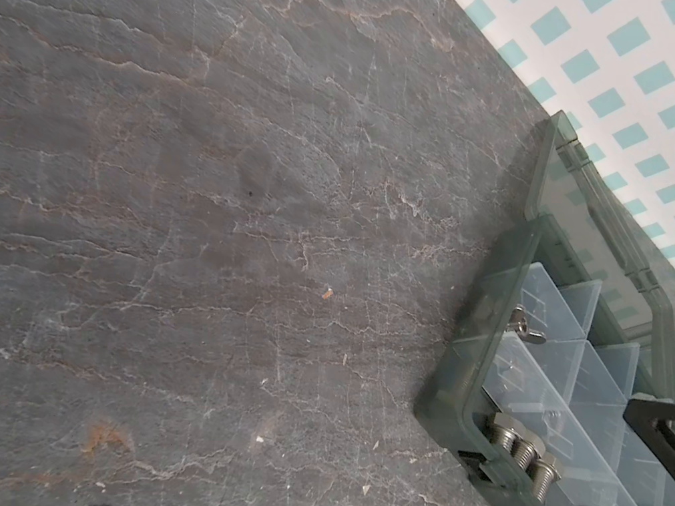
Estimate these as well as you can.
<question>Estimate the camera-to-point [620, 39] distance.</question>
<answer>Approximately 19.2 inches.</answer>
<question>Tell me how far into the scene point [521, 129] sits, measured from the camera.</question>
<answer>About 18.9 inches.</answer>
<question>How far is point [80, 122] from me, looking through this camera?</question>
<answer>Maybe 8.6 inches.</answer>
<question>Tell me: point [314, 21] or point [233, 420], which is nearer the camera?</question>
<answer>Point [233, 420] is nearer.</answer>
